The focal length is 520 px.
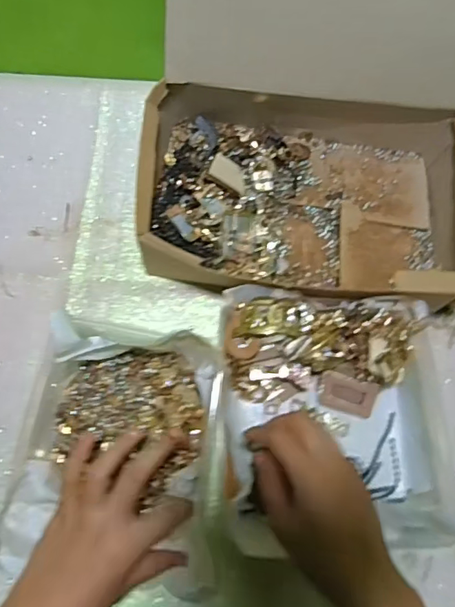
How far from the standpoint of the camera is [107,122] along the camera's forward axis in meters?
0.614

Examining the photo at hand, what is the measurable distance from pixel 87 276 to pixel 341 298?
0.274 m

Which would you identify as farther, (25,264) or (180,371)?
(25,264)

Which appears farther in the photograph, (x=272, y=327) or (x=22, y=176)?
(x=22, y=176)

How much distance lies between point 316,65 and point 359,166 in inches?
5.66

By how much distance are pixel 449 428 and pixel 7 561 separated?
0.408 meters

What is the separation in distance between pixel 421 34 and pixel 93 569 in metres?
0.533

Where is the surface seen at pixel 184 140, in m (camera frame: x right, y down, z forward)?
(-0.052, -0.203, 0.607)

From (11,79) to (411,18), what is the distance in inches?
19.40

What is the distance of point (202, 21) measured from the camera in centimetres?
47.0

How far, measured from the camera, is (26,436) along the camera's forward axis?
46.7cm

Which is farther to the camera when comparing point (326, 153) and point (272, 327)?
point (326, 153)

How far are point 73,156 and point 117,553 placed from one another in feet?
1.367

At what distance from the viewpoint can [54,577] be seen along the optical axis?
39.7 centimetres

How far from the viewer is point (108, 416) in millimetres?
497

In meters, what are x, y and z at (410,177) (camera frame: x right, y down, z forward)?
(0.219, -0.154, 0.607)

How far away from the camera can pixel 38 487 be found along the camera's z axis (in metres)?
0.472

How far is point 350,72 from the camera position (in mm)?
517

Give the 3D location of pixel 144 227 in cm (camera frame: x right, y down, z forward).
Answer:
(-7.8, -7.4, 47.9)

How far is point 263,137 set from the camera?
577 mm

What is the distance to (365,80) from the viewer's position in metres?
0.521
